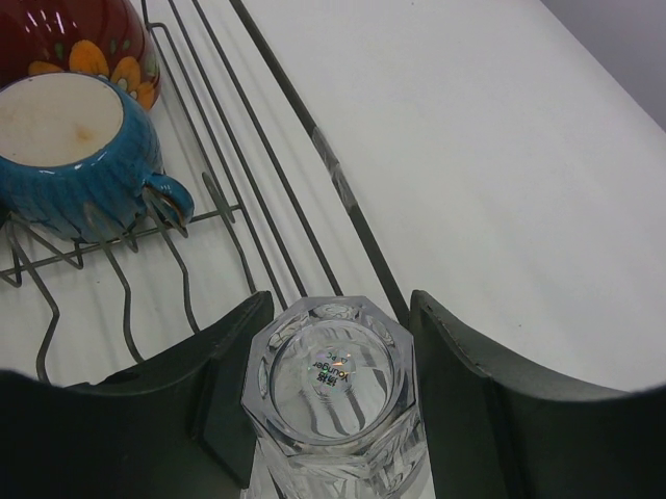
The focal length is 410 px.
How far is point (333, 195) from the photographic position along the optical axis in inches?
12.60

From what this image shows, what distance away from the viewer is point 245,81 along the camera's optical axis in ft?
1.17

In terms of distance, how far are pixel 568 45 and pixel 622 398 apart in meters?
0.60

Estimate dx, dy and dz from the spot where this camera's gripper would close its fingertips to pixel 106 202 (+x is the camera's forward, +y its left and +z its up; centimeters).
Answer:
(5.7, 11.9, 4.4)

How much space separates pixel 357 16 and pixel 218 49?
6.46 inches

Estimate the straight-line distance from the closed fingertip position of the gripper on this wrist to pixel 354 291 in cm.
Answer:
13.7

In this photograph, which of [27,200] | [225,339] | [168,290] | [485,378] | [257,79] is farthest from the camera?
[257,79]

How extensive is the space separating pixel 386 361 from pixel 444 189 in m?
0.26

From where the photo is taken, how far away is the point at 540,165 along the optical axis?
0.39 meters

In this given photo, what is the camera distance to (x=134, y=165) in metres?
0.21

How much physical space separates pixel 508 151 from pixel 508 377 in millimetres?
362

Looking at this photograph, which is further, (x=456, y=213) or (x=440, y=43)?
(x=440, y=43)

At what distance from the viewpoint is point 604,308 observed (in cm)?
32.7

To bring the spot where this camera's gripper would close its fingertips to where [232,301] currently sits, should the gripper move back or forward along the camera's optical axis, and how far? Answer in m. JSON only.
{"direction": "forward", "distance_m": 0.115}

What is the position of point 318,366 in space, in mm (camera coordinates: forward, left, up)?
(114, 5, -33)

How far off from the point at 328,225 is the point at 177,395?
24.5cm

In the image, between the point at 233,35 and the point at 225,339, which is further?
the point at 233,35

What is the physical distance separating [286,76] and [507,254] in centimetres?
24.9

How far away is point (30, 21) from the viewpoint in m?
0.21

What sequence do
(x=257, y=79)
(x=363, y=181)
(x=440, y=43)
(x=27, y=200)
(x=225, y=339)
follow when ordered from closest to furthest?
(x=225, y=339) → (x=27, y=200) → (x=363, y=181) → (x=257, y=79) → (x=440, y=43)

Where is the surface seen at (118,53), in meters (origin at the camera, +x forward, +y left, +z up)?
(0.245, 0.134, 0.120)

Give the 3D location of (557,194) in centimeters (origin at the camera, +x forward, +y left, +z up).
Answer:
(37.5, -20.3, 5.1)

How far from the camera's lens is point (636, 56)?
50.4 cm

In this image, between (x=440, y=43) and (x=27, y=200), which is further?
(x=440, y=43)

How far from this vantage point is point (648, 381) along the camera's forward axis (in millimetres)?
305

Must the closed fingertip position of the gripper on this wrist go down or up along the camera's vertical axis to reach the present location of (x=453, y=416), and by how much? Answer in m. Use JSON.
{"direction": "down", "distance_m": 0.018}

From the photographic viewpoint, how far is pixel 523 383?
68 mm
